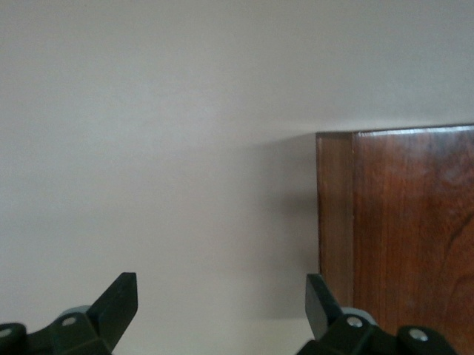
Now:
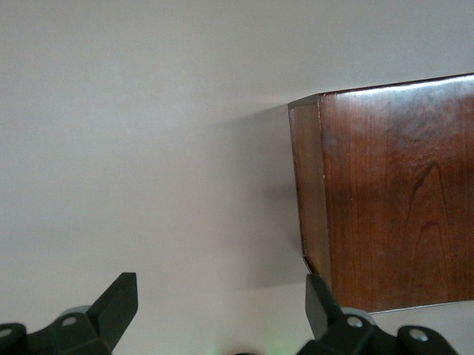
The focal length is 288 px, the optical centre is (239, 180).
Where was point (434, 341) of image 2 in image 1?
on the gripper
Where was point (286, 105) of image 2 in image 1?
[315, 135]
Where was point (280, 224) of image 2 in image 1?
[298, 255]
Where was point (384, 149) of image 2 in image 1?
[420, 194]
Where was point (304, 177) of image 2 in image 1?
[329, 211]
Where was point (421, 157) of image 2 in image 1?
[460, 205]
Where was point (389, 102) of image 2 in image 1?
[430, 145]
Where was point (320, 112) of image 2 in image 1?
[354, 150]
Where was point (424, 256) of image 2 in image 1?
[458, 312]
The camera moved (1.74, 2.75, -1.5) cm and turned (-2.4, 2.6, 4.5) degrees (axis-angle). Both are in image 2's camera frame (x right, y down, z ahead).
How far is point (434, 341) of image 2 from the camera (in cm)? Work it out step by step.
In image 1: it moves with the camera, so can't triangulate
Depth by eye: about 9.2 cm
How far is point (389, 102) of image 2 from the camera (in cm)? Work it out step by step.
In image 1: (430, 145)
Lens distortion: small
Corrected for the turn = (430, 145) rotated by (2.4, -2.6, -4.5) degrees = (409, 120)
Parallax in x = 409 - 389 = 20 px
Pixels from centre = 409 - 239 = 170 px
Depth = (focal length * move right - pixels from centre * move ahead) / parallax = (288 * 1.74 - 170 * (-1.5)) / 20 = (501.12 - (-255)) / 20 = 756.12 / 20 = 37.8 cm
